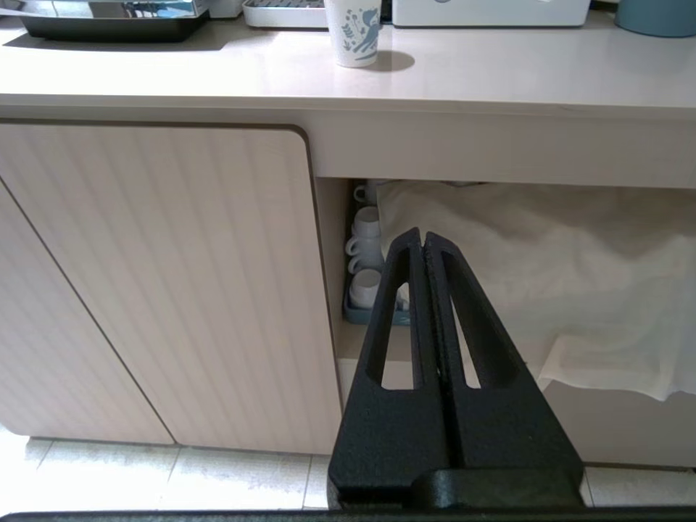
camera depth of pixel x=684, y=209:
75.8 cm
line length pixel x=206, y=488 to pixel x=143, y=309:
54.5 cm
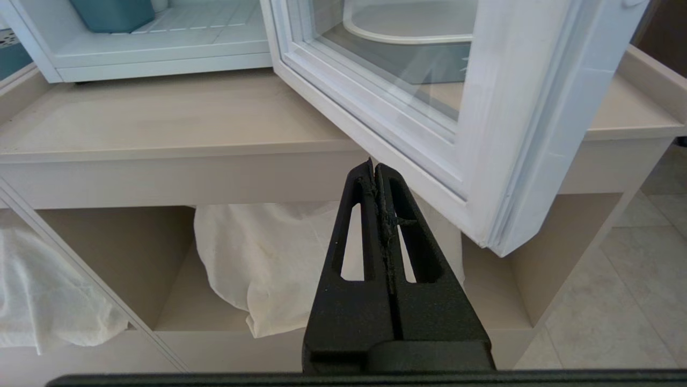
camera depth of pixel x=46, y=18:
47.5 cm
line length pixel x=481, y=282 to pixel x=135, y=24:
81.4 cm
